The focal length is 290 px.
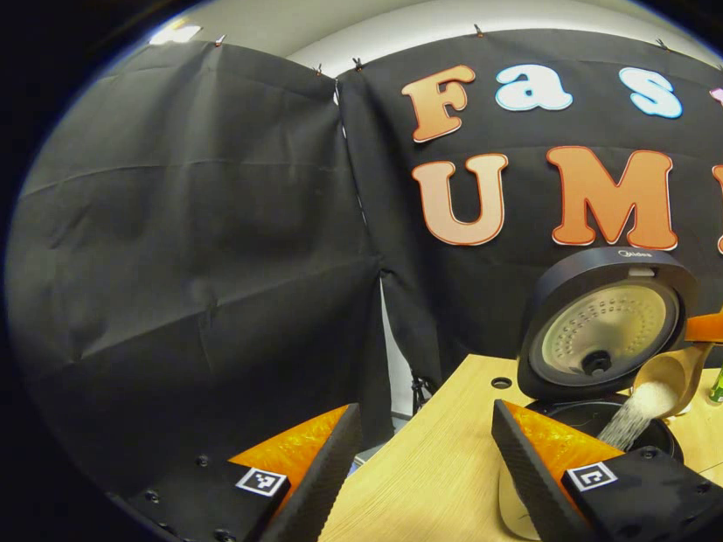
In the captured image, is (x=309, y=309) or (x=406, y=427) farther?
(x=309, y=309)

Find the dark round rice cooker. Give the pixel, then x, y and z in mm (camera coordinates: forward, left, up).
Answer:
[601, 408], at (235, -326, -220)

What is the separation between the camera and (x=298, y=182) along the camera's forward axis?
0.840 m

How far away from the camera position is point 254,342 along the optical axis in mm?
656

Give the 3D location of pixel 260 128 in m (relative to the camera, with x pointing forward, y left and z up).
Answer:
(0.727, 0.334, 0.495)

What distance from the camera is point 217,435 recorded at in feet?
1.713

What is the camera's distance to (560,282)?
210 mm

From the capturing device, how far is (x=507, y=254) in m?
0.760

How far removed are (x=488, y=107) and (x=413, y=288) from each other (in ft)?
2.676

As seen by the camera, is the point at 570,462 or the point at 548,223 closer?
the point at 570,462

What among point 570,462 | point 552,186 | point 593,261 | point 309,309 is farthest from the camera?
point 309,309

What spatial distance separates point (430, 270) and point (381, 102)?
819 millimetres

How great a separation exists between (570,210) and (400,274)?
67.7 centimetres

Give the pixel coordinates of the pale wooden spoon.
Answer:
(684,359)

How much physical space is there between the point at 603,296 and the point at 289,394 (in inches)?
31.13

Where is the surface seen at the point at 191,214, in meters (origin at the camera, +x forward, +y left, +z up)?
(0.555, 0.404, 0.152)

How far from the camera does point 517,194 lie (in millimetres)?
682

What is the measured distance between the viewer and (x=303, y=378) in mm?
771

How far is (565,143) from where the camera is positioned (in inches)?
21.13
